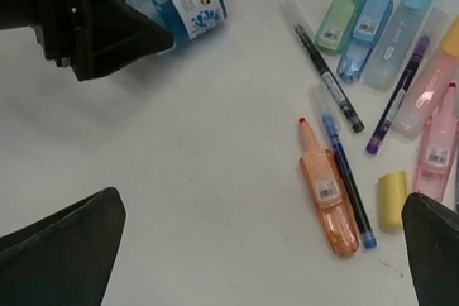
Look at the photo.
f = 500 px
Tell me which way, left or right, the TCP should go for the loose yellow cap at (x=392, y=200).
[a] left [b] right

[b] right

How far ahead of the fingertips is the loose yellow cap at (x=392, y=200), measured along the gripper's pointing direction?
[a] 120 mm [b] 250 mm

[a] 120 mm

